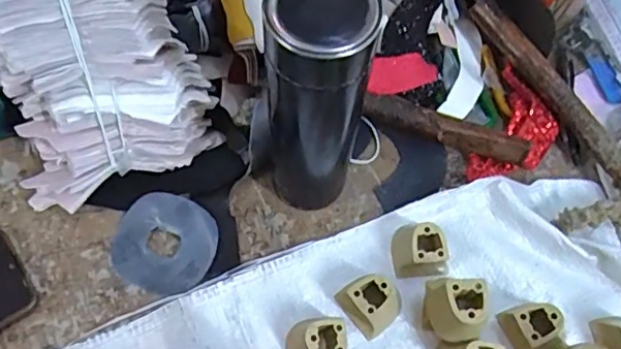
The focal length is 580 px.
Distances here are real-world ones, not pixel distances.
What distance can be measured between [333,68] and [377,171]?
0.724 feet

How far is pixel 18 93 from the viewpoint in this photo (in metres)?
0.41

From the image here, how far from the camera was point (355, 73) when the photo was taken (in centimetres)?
31.7

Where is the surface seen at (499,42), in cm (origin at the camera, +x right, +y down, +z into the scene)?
(17.4, -12.1, 53.6)

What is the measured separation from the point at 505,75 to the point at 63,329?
0.44 m

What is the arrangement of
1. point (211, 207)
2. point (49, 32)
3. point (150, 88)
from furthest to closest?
point (211, 207) > point (150, 88) > point (49, 32)

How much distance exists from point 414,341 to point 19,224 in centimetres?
33.4

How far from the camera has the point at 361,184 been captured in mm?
509

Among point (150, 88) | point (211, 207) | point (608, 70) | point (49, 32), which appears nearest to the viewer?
point (49, 32)

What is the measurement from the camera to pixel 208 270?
0.46m

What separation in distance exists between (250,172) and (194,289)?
11.0 cm

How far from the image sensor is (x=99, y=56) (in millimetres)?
409

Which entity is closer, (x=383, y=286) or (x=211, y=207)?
(x=383, y=286)

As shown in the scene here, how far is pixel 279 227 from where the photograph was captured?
1.600 feet

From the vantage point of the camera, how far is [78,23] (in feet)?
1.28

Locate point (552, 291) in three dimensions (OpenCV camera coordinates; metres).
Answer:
(0.194, 0.094, 0.468)

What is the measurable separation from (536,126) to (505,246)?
116mm

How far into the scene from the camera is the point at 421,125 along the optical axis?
1.651 ft

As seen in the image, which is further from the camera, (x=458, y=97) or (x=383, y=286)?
(x=458, y=97)

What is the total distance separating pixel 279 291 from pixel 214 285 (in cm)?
5.1

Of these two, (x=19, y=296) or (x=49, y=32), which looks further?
(x=19, y=296)

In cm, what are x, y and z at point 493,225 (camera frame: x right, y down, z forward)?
(15.5, 4.3, 49.2)

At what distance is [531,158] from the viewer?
0.52 metres
